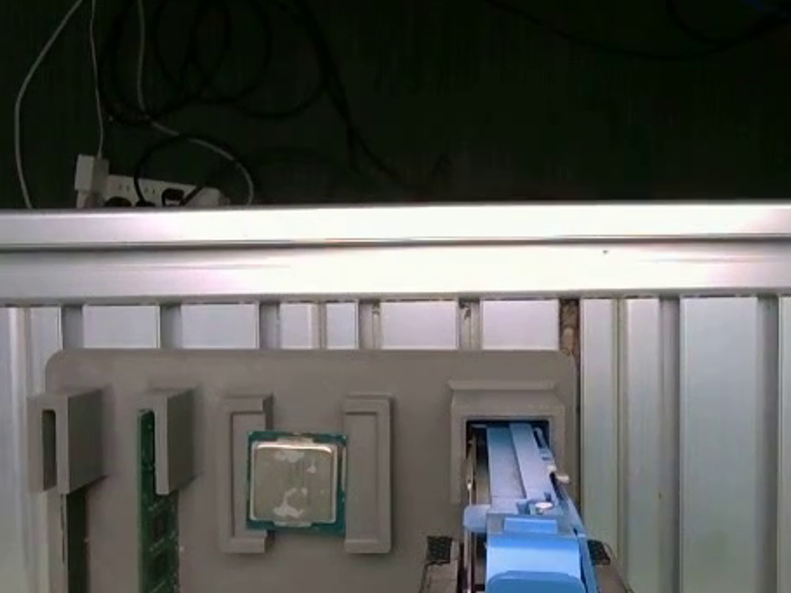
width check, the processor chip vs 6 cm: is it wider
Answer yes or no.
No
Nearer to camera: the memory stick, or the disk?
The disk
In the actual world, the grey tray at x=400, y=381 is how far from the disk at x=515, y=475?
9.7 cm
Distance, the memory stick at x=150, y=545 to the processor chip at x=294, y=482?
5.6 cm
